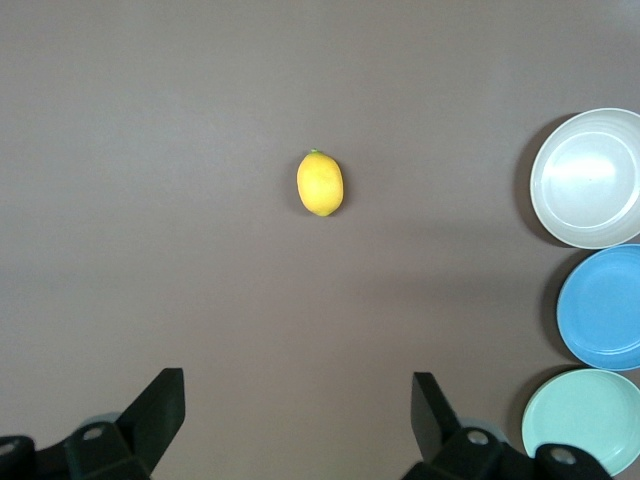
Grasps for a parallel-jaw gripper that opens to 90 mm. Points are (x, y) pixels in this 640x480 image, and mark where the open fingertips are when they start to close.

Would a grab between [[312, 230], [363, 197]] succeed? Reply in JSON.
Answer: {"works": false, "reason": "slips"}

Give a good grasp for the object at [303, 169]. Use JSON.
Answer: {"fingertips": [[291, 183], [348, 182]]}

